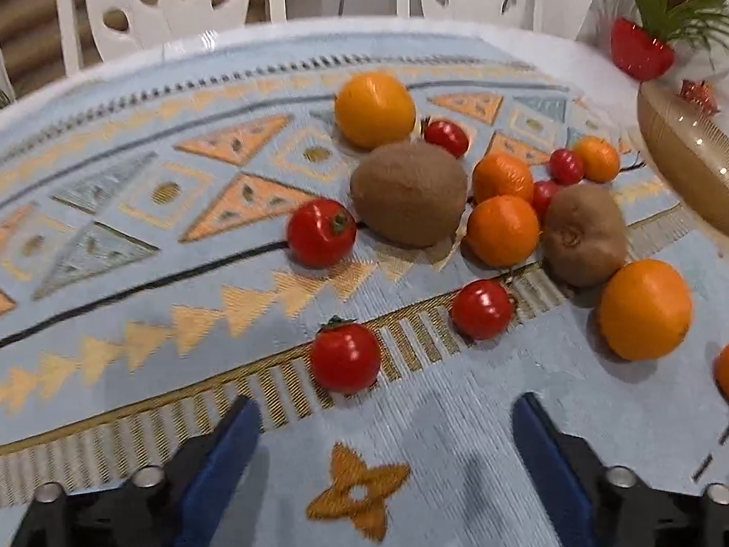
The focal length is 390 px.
An arm moving in from the image's right side grabs the first object it reaches horizontally. Which is it, the large orange at (645, 309) or the round red tomato at (319, 227)? Answer: The large orange.
If you traced a finger across the picture starting from its right side, would it hit the large orange at (645, 309) after the round red tomato at (319, 227)? Answer: No.
